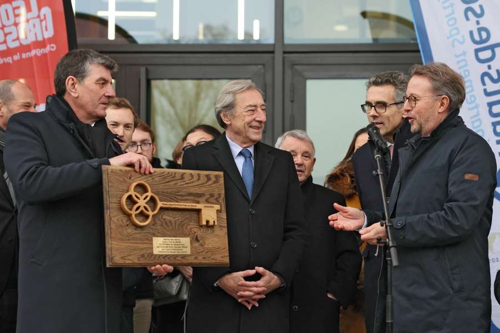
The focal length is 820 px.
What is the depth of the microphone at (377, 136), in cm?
438.3
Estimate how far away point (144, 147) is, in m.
6.32
